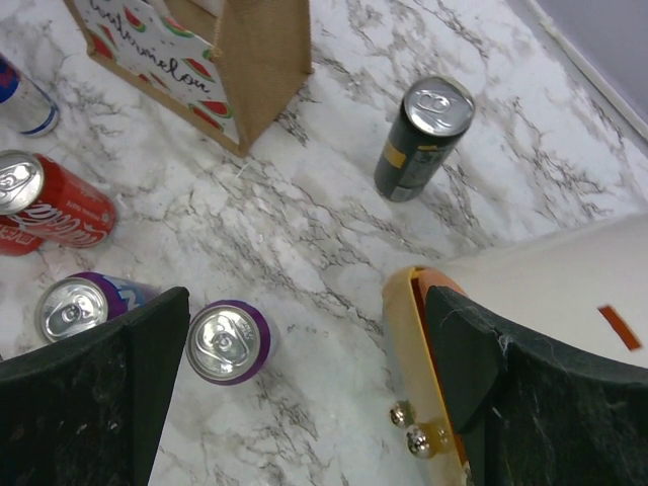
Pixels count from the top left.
Q: How much farther forward along the tool axis is the purple can @ [228, 341] than the fingertips? A rough figure will do.
A: Approximately 52 mm
Q: if the hand moves 40 mm straight ahead, does it still fall short of the peach-and-yellow domed container @ [568, 304]
A: No
Q: The peach-and-yellow domed container @ [568, 304] sits on which side of the fingers, left or right?
A: Right
Q: Relative to my fingertips, how far to the side is the purple can @ [228, 341]? A rough figure will do.
A: Left 64 mm
